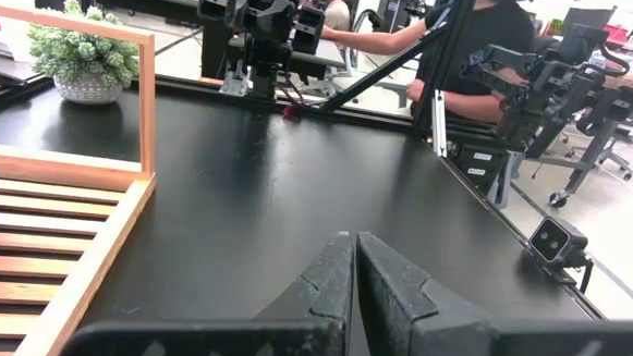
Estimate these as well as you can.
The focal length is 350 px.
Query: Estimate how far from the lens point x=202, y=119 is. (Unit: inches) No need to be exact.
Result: 25 in
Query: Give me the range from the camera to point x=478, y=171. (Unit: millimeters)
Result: 914 mm
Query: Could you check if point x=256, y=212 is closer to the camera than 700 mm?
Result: yes
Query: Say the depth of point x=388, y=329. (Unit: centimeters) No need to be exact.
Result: 7 cm
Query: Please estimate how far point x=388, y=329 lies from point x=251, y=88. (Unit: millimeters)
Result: 748 mm
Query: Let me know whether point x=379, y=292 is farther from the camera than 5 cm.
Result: yes
